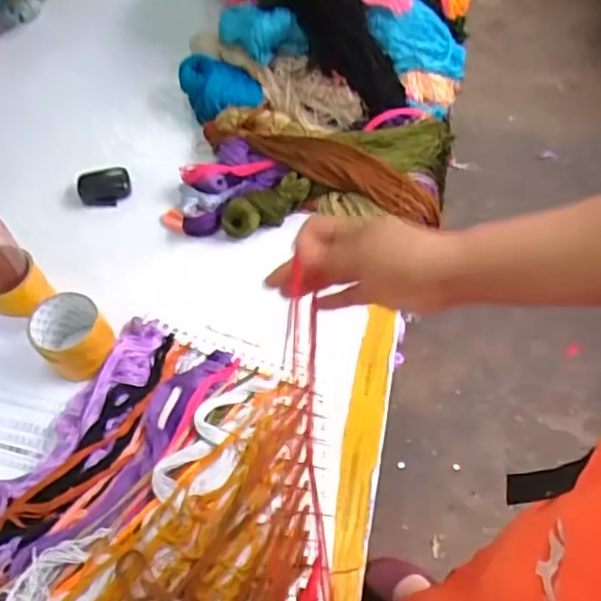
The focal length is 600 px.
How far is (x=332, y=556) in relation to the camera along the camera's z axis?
62.5cm

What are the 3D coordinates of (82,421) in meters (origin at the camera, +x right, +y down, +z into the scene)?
(-0.251, 0.140, 0.695)

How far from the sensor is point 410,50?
3.213 feet

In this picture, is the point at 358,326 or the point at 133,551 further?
the point at 358,326

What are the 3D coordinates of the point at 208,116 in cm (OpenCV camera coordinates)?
(-15.2, -30.2, 99.1)

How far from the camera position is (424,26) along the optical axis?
3.236 ft

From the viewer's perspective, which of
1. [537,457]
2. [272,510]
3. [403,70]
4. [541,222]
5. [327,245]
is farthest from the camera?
[537,457]

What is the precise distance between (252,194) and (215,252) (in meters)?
0.106

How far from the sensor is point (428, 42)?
3.250 feet

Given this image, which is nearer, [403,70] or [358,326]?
[358,326]

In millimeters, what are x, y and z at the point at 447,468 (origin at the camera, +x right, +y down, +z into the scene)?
(328, 376, 1349)

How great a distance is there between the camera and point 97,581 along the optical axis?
1.866ft

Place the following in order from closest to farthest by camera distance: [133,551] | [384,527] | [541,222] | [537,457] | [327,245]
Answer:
1. [541,222]
2. [327,245]
3. [133,551]
4. [384,527]
5. [537,457]

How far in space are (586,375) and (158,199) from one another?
106.1cm

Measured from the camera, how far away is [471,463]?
136.5 cm

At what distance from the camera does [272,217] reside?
86.6cm

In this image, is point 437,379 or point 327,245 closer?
point 327,245

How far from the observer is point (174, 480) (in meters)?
0.637

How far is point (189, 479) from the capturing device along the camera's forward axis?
64.3 centimetres

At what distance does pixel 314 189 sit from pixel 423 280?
0.455 metres

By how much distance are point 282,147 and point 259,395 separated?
38.4 cm

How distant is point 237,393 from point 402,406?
753 millimetres

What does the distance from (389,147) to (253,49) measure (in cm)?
30.1
